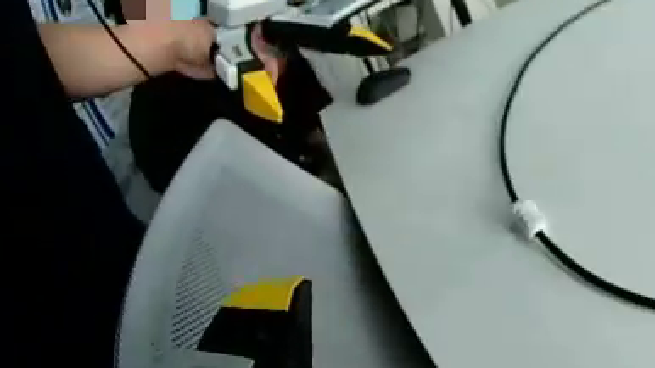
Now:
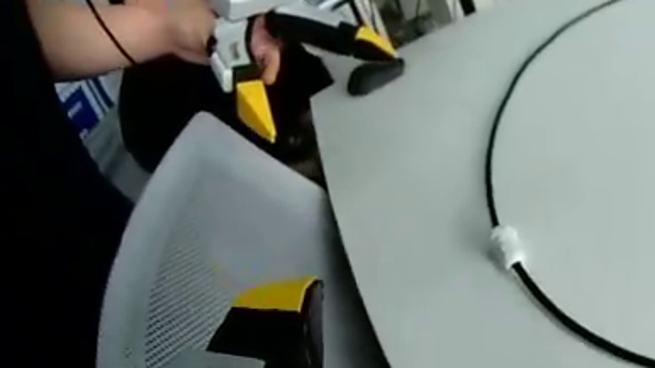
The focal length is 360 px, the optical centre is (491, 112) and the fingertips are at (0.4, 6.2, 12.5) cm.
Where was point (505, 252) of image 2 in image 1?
[527, 222]
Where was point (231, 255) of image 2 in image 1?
[258, 255]
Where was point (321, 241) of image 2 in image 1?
[346, 243]
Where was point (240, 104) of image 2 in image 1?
[246, 94]
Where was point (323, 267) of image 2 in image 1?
[349, 267]
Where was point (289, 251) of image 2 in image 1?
[315, 254]
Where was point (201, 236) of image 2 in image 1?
[225, 240]
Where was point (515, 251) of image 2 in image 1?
[536, 221]
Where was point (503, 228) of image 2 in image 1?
[522, 202]
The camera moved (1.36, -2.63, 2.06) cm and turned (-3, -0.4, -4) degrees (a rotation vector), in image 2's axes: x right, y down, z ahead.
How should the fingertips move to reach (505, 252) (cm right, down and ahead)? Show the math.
Match in image 1: (527, 222)
Lens distortion: small
Without the rotation = (527, 222) rotated by (3, 0.4, 4) degrees = (522, 204)
Disparity in y = 204 - 252 = -48 px
Pixels from centre = 204 - 112 = 92 px
Depth = (focal length * move down - pixels from centre * move ahead) / disparity = (360 * (-2.63) - 92 * 2.06) / (-48) = (-946.8 - 189.52) / (-48) = -1136.32 / (-48) = 23.7 cm
Right of the camera: about 1.0 cm
Down from the camera: about 9.8 cm
From the fingertips = (right, down, depth) - fingertips = (1.0, 9.8, 23.7) - (0.4, 6.2, 12.5) = (0.6, 3.6, 11.2) cm
Between the fingers? no
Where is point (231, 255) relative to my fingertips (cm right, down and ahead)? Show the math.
Match in image 1: (258, 255)
Lens distortion: too large to triangulate
Estimated depth: about 21.8 cm
Right of the camera: about -21.1 cm
Down from the camera: about 11.6 cm
From the fingertips = (right, down, depth) - fingertips = (-21.1, 11.6, 21.8) - (0.4, 6.2, 12.5) = (-21.5, 5.4, 9.3) cm
Between the fingers? no
